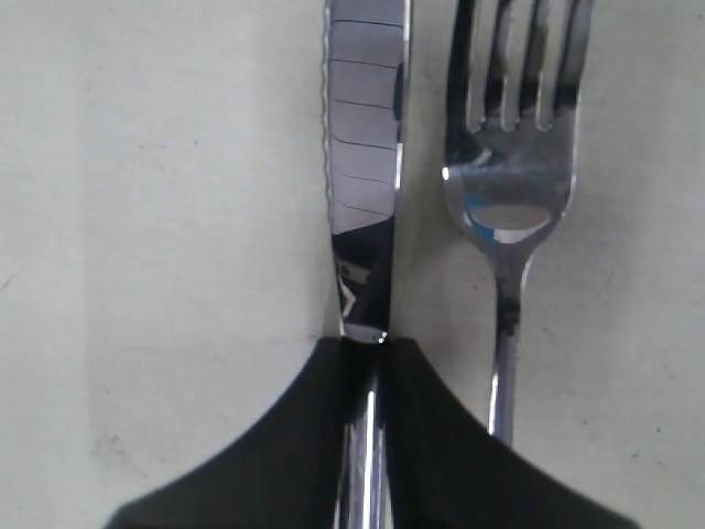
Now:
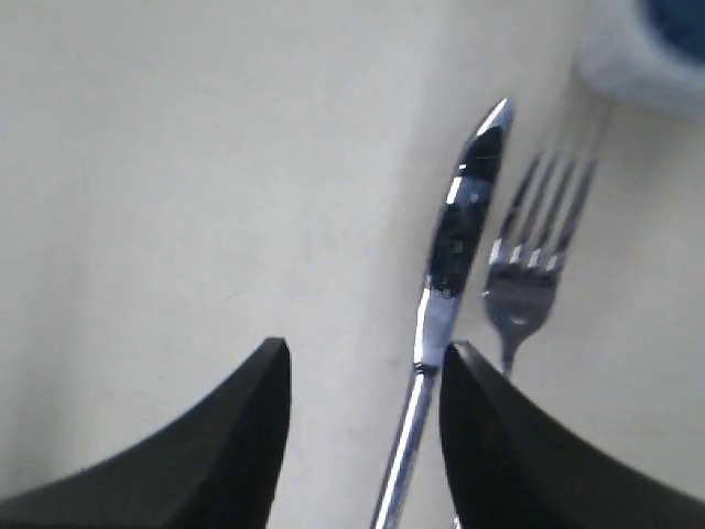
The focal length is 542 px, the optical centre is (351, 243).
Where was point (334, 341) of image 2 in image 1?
[204, 322]
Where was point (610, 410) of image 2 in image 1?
[693, 344]
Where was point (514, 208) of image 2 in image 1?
[472, 5]
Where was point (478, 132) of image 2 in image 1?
out of view
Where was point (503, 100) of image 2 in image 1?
out of view
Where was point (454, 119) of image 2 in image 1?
out of view
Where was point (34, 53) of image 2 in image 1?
out of view
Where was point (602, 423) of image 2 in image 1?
[681, 369]
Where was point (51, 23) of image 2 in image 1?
out of view
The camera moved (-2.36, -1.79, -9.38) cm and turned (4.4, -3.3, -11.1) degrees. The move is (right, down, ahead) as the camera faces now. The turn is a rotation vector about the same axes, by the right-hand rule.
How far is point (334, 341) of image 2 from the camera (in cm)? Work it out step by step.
Match in image 1: (204, 322)
Lens distortion: small
Without the rotation = (204, 322) rotated by (-4.4, 3.3, 11.1) degrees = (219, 336)
Shift in x = 219 − 334 = -115 px
Pixels from centre = 219 − 351 = -132 px
Depth = (focal length × move right − pixels from centre × move ahead) ÷ shift = (542 × (-2.36) − (-132) × (-9.38)) ÷ (-115) = (-1279.12 − 1238.16) ÷ (-115) = -2517.28 ÷ (-115) = 21.9 cm
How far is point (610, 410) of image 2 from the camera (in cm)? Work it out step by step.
Match in image 1: (693, 344)
Lens distortion: small
Without the rotation = (693, 344) rotated by (-4.4, 3.3, 11.1) degrees = (715, 464)
Shift in x = 715 − 610 = 105 px
Pixels from centre = 715 − 351 = 364 px
Depth = (focal length × move right − pixels from centre × move ahead) ÷ shift = (542 × (-2.36) − 364 × (-9.38)) ÷ 105 = (-1279.12 − (-3414.32)) ÷ 105 = 2135.2 ÷ 105 = 20.3 cm
